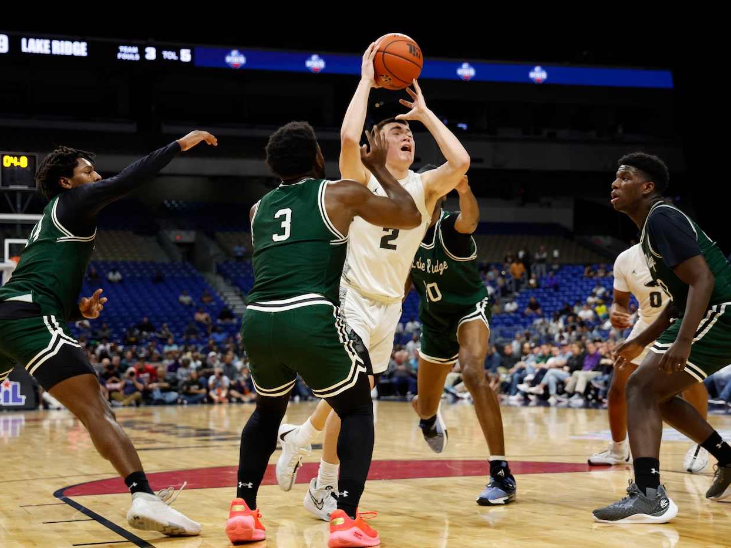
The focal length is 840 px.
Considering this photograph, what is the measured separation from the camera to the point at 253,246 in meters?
4.19

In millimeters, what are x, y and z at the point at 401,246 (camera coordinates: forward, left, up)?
(4995, -216, 166)

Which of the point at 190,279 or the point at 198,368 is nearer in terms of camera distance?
the point at 198,368

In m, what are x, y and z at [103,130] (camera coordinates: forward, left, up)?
(30.58, 9.50, 5.21)

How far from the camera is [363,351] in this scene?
4430 mm

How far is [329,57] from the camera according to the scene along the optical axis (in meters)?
31.3

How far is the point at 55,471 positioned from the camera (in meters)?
7.01

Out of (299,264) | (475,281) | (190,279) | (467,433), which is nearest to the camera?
(299,264)

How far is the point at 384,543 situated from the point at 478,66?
30.5 metres

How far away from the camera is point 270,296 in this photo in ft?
13.2

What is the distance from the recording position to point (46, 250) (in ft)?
15.1

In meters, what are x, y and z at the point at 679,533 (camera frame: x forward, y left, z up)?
(4.10, -1.53, -1.26)

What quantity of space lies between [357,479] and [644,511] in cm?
158

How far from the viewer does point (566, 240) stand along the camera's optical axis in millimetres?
34043

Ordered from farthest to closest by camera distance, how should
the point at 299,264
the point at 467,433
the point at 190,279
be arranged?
the point at 190,279, the point at 467,433, the point at 299,264

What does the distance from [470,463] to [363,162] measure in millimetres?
3697

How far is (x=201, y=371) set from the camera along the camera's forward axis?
62.4ft

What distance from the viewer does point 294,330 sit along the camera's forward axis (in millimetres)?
3871

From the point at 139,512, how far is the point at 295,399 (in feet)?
49.4

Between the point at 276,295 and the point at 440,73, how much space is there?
29343 mm

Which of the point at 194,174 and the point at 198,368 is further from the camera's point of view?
the point at 194,174

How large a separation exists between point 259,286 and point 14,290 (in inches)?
55.7
